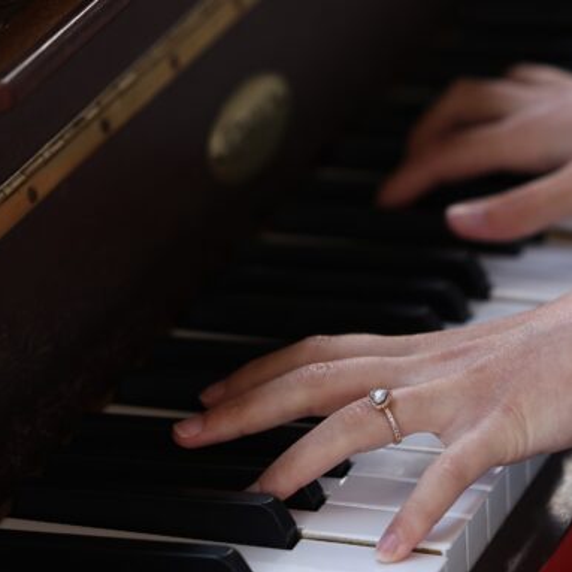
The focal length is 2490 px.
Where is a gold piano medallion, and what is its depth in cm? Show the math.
Pixel: (250, 127)
Edge pixels: (221, 181), (278, 73)
Apparent size = √((278 - 221)² + (181 - 73)²) = 122 px
Actual size ≈ 4.6 cm
Distance from the camera = focal length × actual size / apparent size = 2490 × 4.6 / 122 = 93.9 cm
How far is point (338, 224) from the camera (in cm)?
95.4
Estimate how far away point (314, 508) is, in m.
0.78
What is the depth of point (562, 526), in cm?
80.3
